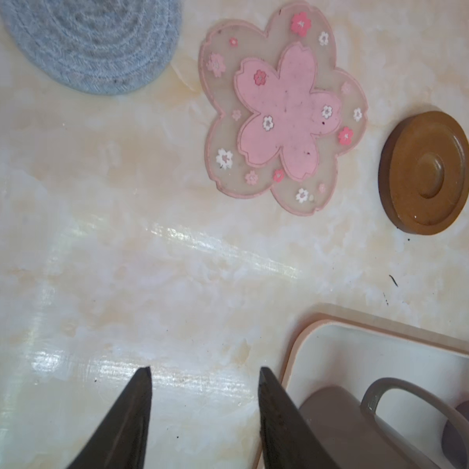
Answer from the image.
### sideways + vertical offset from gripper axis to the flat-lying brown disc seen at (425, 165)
right by 8.4 inches and up by 1.0 inches

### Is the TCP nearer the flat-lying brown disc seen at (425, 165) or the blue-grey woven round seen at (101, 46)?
the blue-grey woven round

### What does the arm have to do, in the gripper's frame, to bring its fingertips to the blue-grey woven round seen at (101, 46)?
left by 2.6 inches, up by 4.3 inches and forward by 5.3 inches

